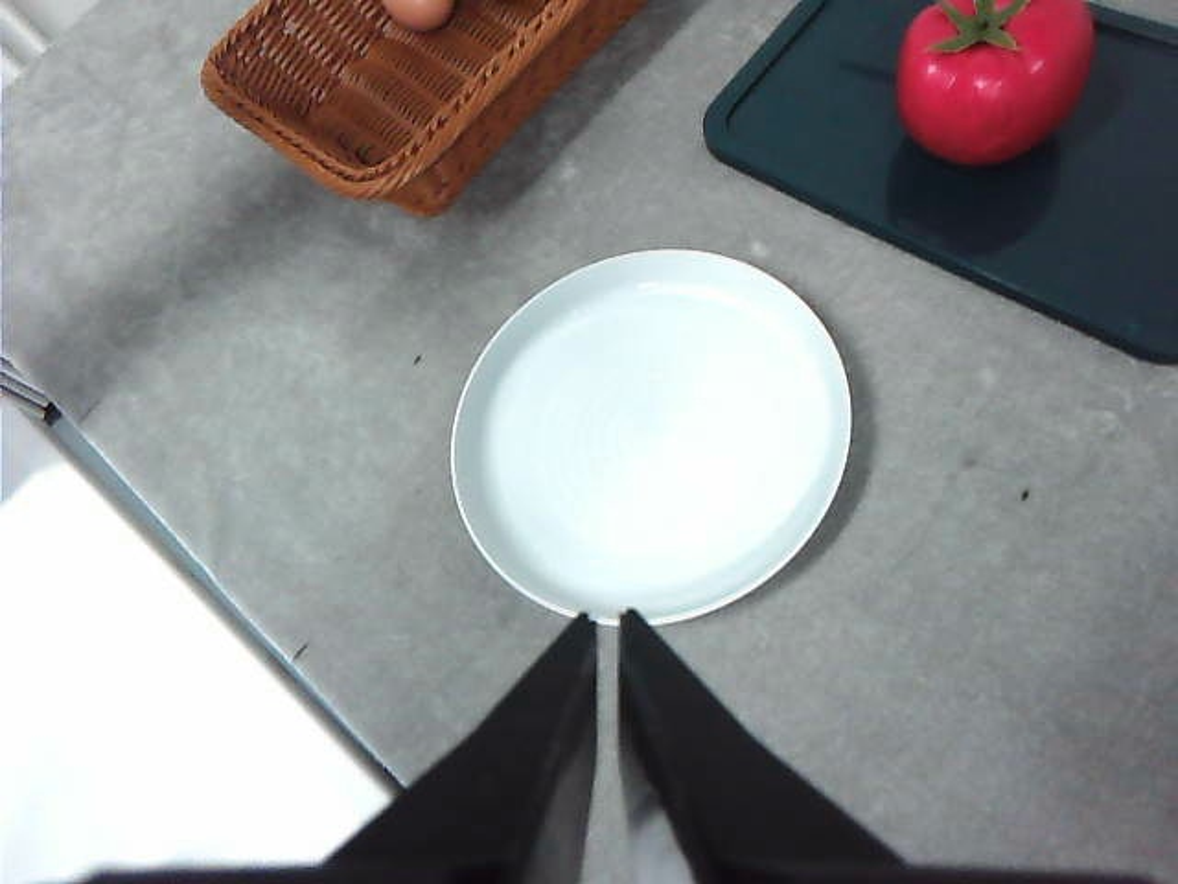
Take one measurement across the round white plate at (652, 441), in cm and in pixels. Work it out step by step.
Real span: about 18.4 cm
Opposite edges: (453, 436), (849, 436)
Span in the image = 849 - 453 = 396 px
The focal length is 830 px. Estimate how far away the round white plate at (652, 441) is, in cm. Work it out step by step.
Distance from the camera = focal length * real span / span in the image = 830 * 18.4 / 396 = 38.6 cm
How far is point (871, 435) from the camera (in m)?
0.366
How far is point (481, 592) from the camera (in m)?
0.385
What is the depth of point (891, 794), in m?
0.310
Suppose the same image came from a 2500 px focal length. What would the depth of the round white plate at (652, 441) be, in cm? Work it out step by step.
Distance from the camera = focal length * real span / span in the image = 2500 * 18.4 / 396 = 116.2 cm
